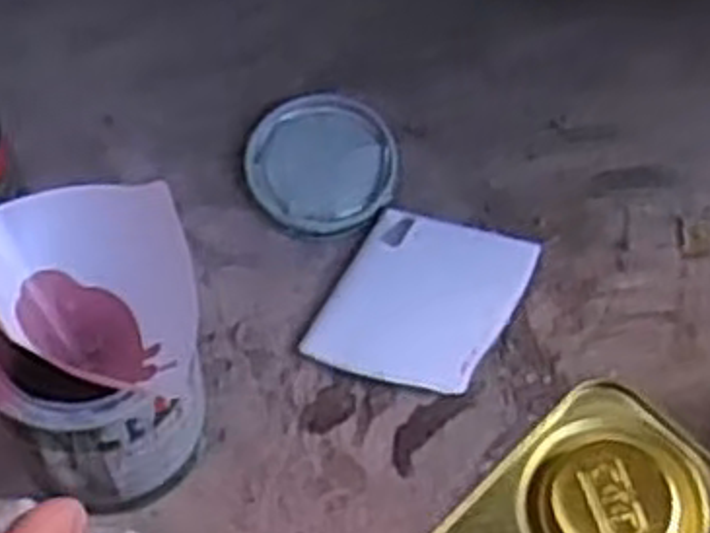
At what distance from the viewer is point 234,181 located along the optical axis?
761mm

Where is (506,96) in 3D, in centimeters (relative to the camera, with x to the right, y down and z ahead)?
(9.4, -10.6, 77.9)

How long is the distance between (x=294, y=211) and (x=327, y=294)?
0.055 metres

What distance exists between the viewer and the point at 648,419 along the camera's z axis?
0.439 meters

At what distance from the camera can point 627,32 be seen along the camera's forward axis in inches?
31.32

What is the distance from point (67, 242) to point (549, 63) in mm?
342

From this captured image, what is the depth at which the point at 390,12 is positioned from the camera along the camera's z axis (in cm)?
81.2

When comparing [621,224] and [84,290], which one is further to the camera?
[621,224]

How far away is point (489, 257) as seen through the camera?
0.729 metres

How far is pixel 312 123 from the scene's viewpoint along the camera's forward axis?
764mm

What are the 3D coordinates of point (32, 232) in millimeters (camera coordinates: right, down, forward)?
(-153, -16, 594)

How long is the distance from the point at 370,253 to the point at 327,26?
16.3cm

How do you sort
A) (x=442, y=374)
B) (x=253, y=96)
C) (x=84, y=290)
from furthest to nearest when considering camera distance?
1. (x=253, y=96)
2. (x=442, y=374)
3. (x=84, y=290)

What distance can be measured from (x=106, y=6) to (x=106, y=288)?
0.971 feet

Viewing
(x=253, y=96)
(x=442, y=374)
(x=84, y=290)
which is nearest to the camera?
(x=84, y=290)

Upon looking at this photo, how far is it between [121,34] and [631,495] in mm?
511

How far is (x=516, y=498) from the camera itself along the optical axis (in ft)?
1.423

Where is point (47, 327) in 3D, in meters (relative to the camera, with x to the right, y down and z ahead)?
(-0.148, 0.029, 0.607)

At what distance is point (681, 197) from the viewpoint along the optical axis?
754 millimetres

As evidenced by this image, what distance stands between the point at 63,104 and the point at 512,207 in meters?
0.289

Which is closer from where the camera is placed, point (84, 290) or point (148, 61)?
point (84, 290)

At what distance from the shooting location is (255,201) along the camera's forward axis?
756 millimetres
